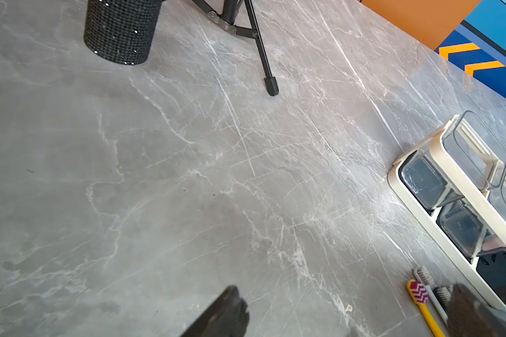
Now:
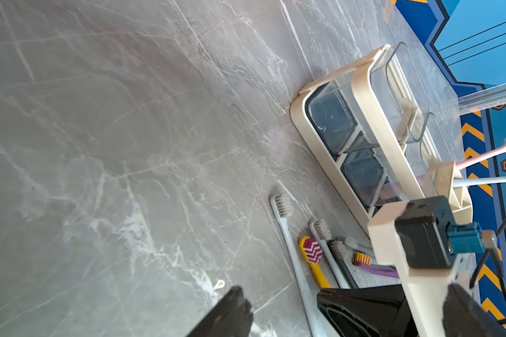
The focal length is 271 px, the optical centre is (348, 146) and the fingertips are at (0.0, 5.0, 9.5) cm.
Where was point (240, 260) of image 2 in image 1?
[362, 292]
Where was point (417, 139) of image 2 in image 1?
[497, 185]
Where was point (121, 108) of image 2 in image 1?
[290, 187]
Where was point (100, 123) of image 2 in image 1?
[280, 195]
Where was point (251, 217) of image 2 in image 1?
[367, 259]
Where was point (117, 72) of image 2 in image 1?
[287, 167]
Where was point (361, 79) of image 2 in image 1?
[436, 145]
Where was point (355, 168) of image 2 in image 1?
[451, 221]
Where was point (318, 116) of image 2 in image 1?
[410, 179]
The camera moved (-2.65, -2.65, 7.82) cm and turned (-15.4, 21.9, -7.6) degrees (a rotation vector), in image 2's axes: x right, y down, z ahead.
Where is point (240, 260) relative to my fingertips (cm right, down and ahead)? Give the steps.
Match in image 1: (362, 292)
Lens distortion: small, but non-square pixels can throw off triangulation
Estimated depth ≈ 21.3 cm
Right of the camera ≈ -8.4 cm
Down from the camera ≈ 8.4 cm
From the fingertips = (right, down, depth) - fingertips = (-8.4, 8.4, 21.3) - (0.0, 5.0, 9.5) = (-8.4, 3.4, 11.8) cm
Would closing now pinch that exact spot? no
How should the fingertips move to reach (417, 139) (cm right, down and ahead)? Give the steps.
Match in image 1: (497, 185)
Lens distortion: small
With the camera's turn undone = (497, 185) rotated by (15.4, -21.9, 7.6) degrees = (379, 121)
Disparity in x = 379 - 417 = -38 px
Pixels from centre = 379 - 348 = 31 px
Depth = (focal length × move right - pixels from centre × move ahead) / disparity = (271 × (-2.65) - 31 × 7.82) / (-38) = (-718.15 - 242.42) / (-38) = -960.57 / (-38) = 25.3 cm
Right of the camera = (x - centre x) × depth / focal length = (417 - 348) × 25.3 / 271 = 6.4 cm
Down from the camera = (y - centre y) × depth / focal length = (139 - 146) × 25.3 / 271 = -0.7 cm
From the fingertips = (right, down, depth) - fingertips = (6.4, -0.7, 25.3) - (0.0, 5.0, 9.5) = (6.4, -5.7, 15.8) cm
Would closing now pinch that exact spot? no
